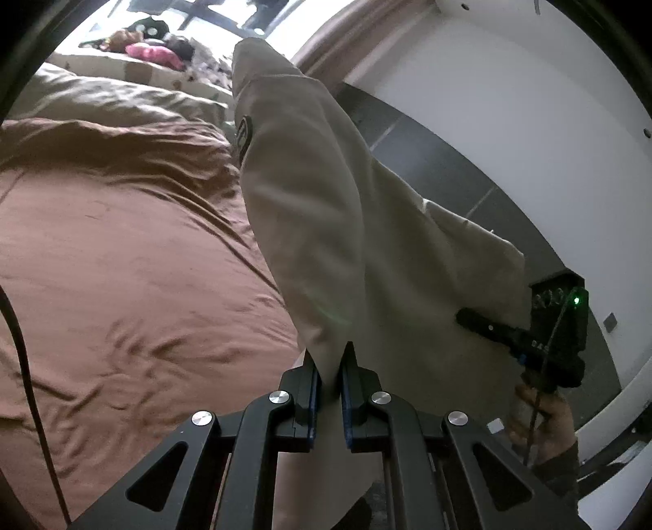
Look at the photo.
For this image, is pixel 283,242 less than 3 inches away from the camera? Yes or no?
No
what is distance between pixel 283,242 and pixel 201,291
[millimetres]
Around 376 millimetres.
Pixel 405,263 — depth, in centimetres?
I'd estimate 16.6 centimetres.
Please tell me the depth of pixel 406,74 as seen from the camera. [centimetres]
Depth: 120.7 centimetres.
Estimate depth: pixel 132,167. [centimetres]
Pixel 132,167 sits about 45.5 centimetres away.
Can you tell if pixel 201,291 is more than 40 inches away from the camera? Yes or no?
No
